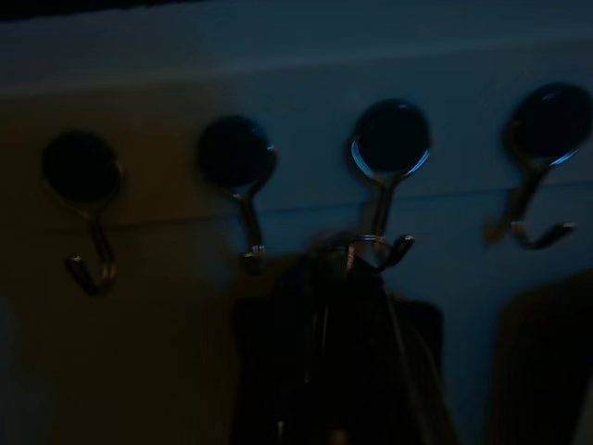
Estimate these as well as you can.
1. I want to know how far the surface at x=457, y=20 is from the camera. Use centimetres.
The camera is 8.6 centimetres from the surface at x=457, y=20.
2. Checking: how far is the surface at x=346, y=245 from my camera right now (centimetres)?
Roughly 10.5 centimetres from the viewpoint.
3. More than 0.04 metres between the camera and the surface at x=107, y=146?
Yes.
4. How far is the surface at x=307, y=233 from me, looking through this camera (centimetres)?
Approximately 10.7 centimetres.
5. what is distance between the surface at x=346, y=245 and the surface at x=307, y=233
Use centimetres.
About 1.1 centimetres, straight-line.
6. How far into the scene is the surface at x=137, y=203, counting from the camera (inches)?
Somewhere near 4.0 inches.
